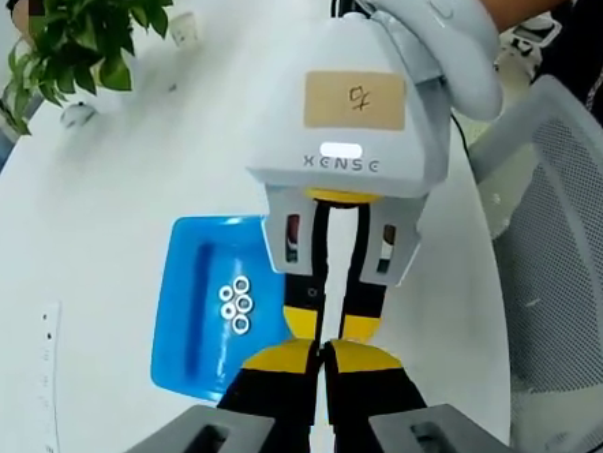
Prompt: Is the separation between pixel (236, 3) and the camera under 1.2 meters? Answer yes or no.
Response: Yes

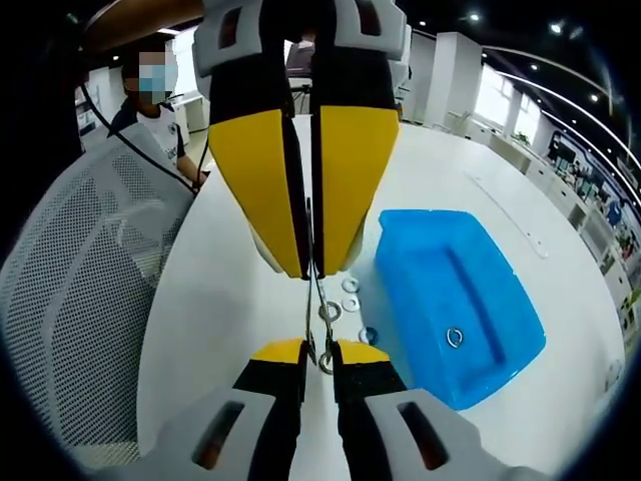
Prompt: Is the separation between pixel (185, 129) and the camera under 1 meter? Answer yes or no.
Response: No

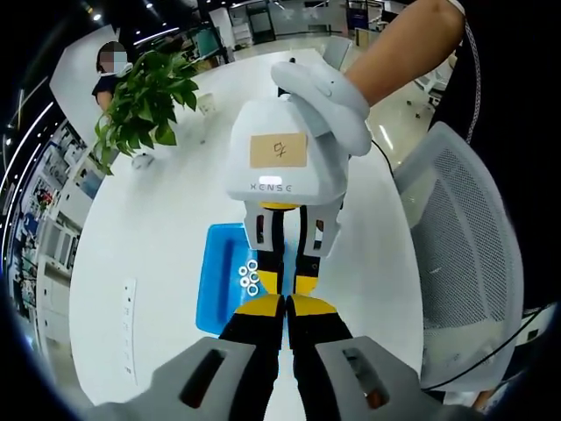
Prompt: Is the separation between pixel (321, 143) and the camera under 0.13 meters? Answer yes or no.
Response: Yes

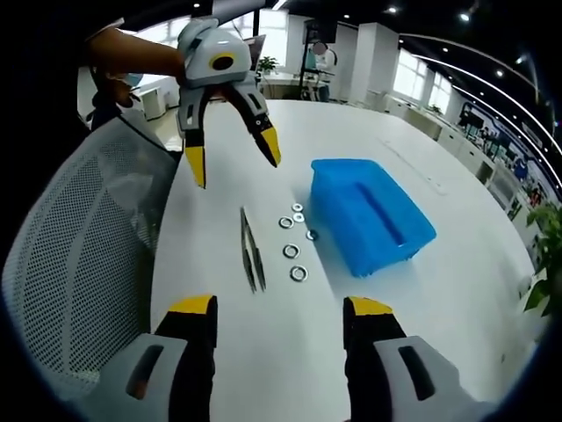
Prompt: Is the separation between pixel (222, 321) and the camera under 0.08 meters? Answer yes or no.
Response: No

